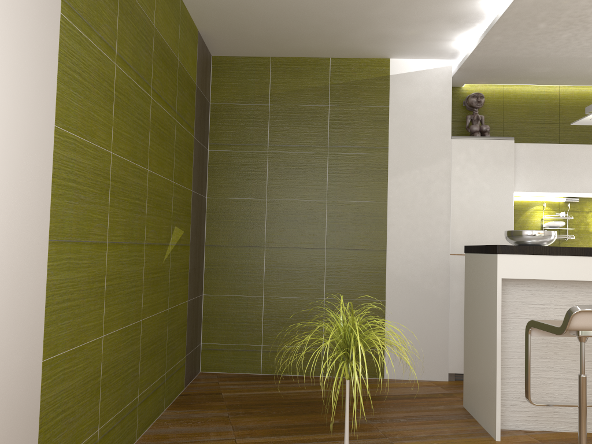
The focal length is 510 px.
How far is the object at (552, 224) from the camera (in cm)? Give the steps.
Opposite edges: (543, 224), (565, 224)
Real size ≈ 20.4 cm
Size in the image = 565 - 543 = 22 px
Distance = focal length × real size / size in the image = 510 × 20.4 / 22 = 472.9 cm
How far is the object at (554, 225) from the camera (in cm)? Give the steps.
Opposite edges: (543, 225), (565, 224)
Real size ≈ 20.7 cm
Size in the image = √((565 - 543)² + (225 - 224)²) = 22 px
Distance = focal length × real size / size in the image = 510 × 20.7 / 22 = 479.9 cm
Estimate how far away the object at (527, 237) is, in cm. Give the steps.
Opposite edges: (505, 237), (556, 238)
Real size ≈ 33.7 cm
Size in the image = √((556 - 505)² + (238 - 237)²) = 51 px
Distance = focal length × real size / size in the image = 510 × 33.7 / 51 = 337.0 cm
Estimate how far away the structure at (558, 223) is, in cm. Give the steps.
Opposite edges: (541, 218), (572, 218)
Real size ≈ 29.0 cm
Size in the image = 572 - 541 = 31 px
Distance = focal length × real size / size in the image = 510 × 29.0 / 31 = 477.1 cm
